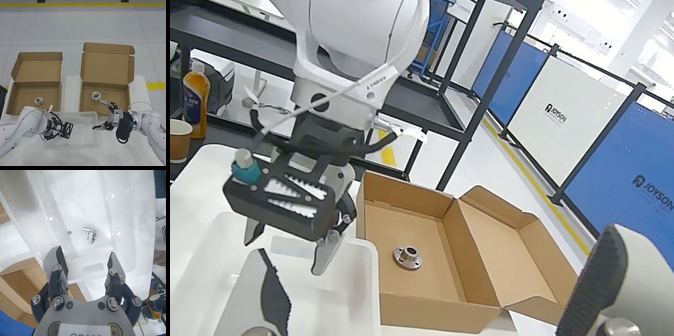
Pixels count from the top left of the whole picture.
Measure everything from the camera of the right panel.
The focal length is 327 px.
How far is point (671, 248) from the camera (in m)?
1.96
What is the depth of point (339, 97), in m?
0.28
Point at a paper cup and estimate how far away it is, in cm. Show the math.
Position in the image: (174, 141)
Edges: (174, 119), (174, 163)
Size in the image = 163 - 119 = 44 px
Actual size ≈ 10.1 cm
Distance from the camera = focal length * actual size / size in the image = 327 * 10.1 / 44 = 75.1 cm
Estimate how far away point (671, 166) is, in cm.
205.5
